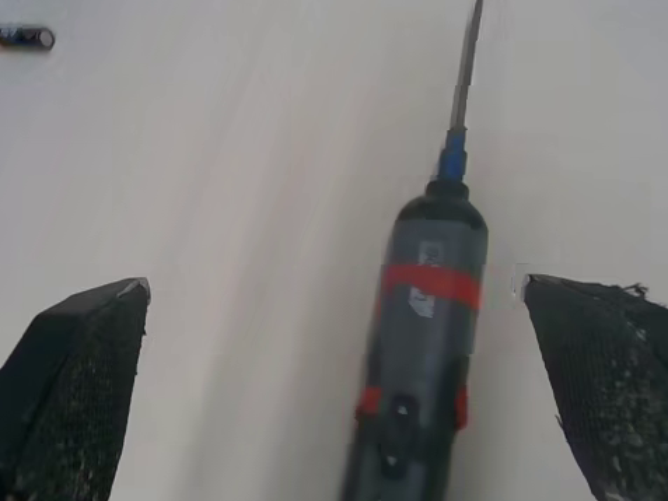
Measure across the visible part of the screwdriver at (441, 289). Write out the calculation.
Physical size ≈ 3.2 cm
Edges: (382, 279), (479, 297)
Size in pixels = √((479 - 382)² + (297 - 279)²) = 99 px
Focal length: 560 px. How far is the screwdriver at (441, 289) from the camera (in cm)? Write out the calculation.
Distance = focal length × physical size / size in pixels = 560 × 3.2 / 99 = 18.1 cm
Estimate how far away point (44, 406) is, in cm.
6.2
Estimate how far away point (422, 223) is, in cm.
18.6
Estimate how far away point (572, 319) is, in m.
0.087
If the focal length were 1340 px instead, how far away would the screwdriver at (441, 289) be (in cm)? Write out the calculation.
Distance = focal length × physical size / size in pixels = 1340 × 3.2 / 99 = 43.3 cm
